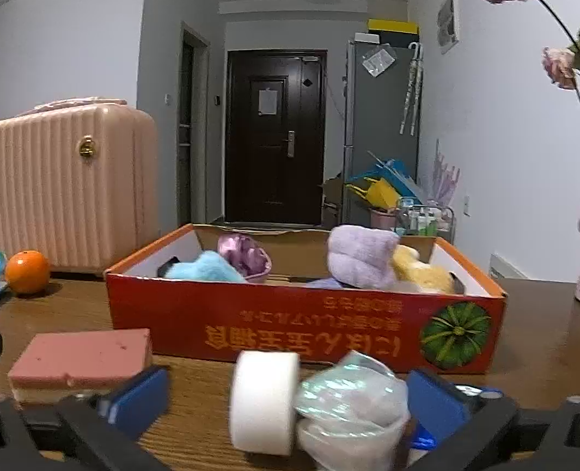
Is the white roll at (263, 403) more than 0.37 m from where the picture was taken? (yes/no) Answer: No
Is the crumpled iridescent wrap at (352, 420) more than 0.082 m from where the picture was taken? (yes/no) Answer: Yes
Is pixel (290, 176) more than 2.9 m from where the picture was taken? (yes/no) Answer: Yes
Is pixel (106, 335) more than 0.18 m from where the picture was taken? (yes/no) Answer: Yes
